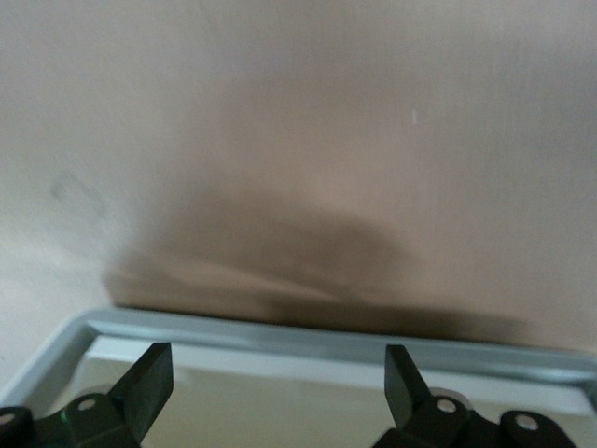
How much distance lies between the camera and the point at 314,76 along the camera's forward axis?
12.1 cm

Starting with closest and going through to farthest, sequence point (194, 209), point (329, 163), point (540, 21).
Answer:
1. point (540, 21)
2. point (329, 163)
3. point (194, 209)

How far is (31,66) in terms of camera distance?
0.439ft

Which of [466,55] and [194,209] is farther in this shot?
[194,209]

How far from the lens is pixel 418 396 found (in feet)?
0.373

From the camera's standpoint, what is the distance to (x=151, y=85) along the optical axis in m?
0.131

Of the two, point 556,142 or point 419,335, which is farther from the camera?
point 419,335

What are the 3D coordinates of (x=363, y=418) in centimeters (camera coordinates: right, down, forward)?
(3.2, 9.9, 18.6)

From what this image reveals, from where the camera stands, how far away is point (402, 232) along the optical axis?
15.3cm

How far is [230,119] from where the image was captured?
5.29 inches

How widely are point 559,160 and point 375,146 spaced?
0.064 m

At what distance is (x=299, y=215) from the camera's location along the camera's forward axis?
0.511 ft

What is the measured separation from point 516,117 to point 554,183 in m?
0.032

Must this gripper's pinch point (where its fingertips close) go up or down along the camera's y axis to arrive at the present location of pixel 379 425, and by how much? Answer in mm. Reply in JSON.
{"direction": "down", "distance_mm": 40}

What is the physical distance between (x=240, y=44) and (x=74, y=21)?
5.8 cm

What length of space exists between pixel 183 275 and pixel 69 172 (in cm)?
7.1

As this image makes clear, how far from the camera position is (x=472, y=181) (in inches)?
5.30

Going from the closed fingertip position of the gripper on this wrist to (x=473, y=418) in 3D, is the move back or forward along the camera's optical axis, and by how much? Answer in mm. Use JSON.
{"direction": "back", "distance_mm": 62}

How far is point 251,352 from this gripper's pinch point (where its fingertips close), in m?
0.028

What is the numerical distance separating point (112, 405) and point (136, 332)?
3.63 inches

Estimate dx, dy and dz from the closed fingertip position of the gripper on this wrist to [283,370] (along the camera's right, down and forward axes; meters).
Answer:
(0.001, 0.009, 0.018)

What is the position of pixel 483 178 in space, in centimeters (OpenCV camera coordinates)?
(6.8, -1.8, 13.3)

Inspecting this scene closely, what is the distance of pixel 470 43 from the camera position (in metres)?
0.108

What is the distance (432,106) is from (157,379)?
0.461 feet

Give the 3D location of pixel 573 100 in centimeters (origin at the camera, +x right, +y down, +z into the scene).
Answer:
(8.6, -4.1, 11.4)

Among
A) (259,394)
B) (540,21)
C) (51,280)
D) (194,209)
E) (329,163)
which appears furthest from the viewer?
(51,280)

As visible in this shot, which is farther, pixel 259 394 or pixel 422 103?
pixel 259 394
